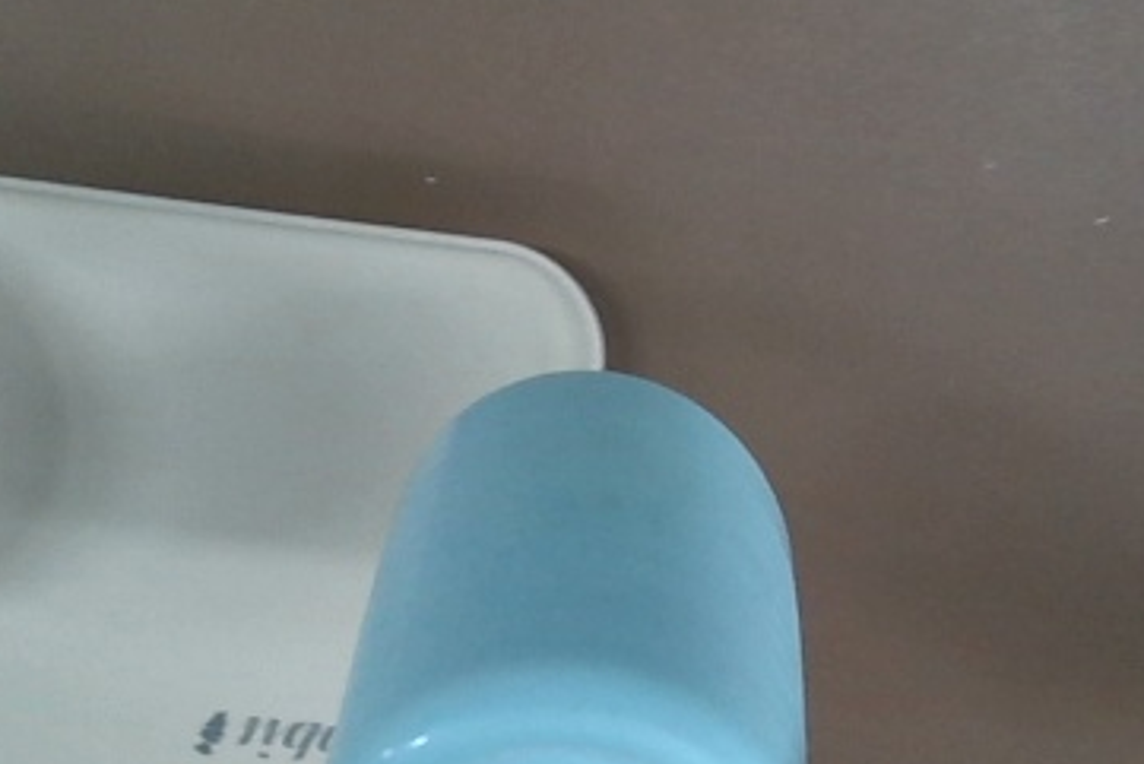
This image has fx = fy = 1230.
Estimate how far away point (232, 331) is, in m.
0.367
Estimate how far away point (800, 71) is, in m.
0.354
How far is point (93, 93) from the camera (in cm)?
35.2
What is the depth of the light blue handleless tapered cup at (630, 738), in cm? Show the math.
True span ≈ 5.3 cm
Edge pixels: (337, 738), (803, 738)
Span in pixels = 803 - 337 = 466 px
Depth = focal length × true span / span in pixels = 1230 × 5.3 / 466 = 14.0 cm
